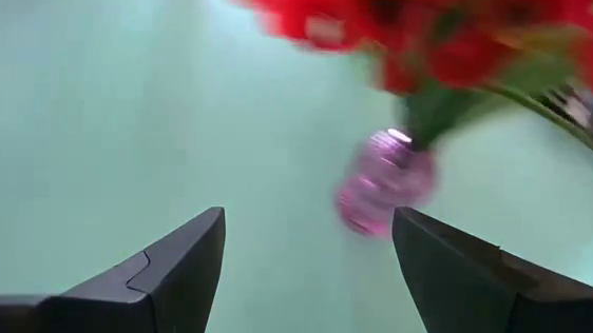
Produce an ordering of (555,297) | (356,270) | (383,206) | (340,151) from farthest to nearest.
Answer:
(340,151), (356,270), (383,206), (555,297)

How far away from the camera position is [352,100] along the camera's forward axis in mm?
381

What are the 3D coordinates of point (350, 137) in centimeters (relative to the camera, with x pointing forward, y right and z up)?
(36.3, 5.7, 3.1)

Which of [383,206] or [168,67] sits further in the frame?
[168,67]

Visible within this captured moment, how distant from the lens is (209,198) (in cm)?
32.8

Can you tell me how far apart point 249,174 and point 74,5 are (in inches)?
12.81

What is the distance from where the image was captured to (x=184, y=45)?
40.0cm

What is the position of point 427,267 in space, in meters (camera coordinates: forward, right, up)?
(0.087, 0.033, -0.025)

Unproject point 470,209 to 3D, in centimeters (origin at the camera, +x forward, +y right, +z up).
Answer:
(33.7, 16.8, -4.1)

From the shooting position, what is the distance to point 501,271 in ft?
0.218

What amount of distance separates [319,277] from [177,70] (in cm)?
27.2

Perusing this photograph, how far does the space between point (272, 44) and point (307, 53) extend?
0.140 feet

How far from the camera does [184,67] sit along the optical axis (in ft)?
1.271

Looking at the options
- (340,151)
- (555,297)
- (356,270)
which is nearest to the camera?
(555,297)

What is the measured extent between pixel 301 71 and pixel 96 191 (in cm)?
24.9

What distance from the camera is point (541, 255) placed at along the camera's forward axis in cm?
32.2

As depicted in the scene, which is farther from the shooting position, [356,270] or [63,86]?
[63,86]

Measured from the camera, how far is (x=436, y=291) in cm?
8.4

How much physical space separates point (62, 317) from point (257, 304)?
0.275m

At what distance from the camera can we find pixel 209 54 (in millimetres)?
396

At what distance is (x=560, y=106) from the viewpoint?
377 mm

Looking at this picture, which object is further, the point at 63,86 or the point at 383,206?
the point at 63,86

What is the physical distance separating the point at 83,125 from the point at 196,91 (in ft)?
0.406
